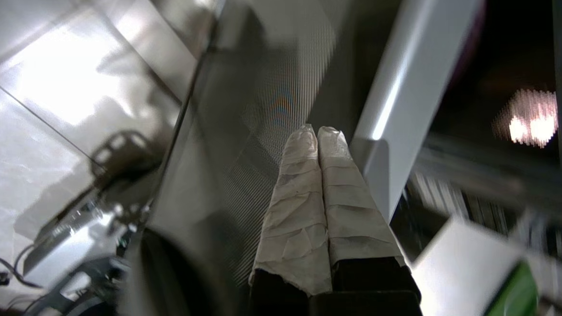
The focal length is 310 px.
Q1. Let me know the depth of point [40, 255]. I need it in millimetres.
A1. 895

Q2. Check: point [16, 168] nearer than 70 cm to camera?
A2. no

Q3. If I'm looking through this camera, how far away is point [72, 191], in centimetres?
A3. 108.8

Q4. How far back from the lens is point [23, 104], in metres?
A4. 0.956

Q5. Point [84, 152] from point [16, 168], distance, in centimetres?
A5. 19.0

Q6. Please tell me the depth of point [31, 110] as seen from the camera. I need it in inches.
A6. 38.2

